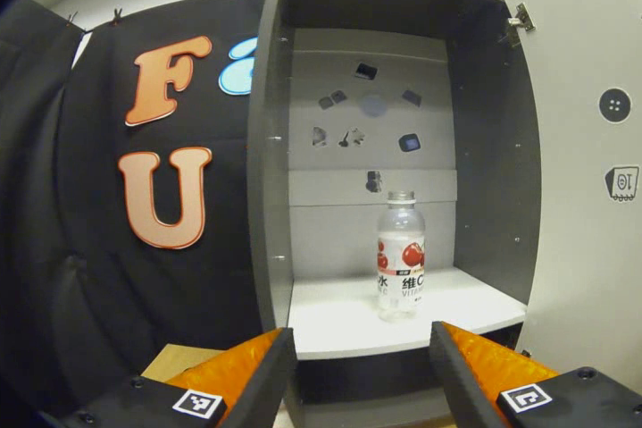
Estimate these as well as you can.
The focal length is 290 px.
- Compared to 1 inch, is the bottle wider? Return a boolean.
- true
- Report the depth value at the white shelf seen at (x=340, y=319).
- around 15.3 inches
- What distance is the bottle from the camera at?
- around 14.1 inches
